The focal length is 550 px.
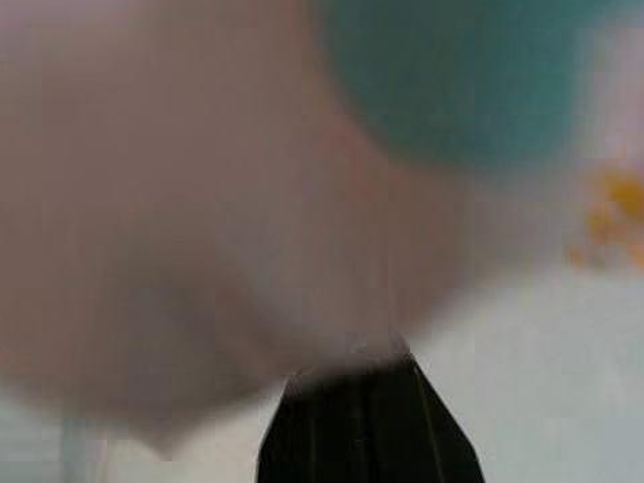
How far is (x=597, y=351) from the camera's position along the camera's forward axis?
0.649ft

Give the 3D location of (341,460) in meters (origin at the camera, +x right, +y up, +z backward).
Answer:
(0.002, -0.028, -0.067)

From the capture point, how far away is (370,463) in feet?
0.22

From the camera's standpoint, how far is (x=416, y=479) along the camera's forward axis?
0.06m

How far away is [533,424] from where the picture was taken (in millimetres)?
199

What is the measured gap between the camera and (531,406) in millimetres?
197

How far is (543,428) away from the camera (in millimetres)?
201

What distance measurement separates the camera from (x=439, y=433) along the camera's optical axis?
0.229 ft

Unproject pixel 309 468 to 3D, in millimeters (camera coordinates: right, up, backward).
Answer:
(-2, -28, -66)

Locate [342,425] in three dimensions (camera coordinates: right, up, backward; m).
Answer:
(0.003, -0.024, -0.071)

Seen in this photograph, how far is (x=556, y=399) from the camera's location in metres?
0.20

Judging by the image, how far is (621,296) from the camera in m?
0.19
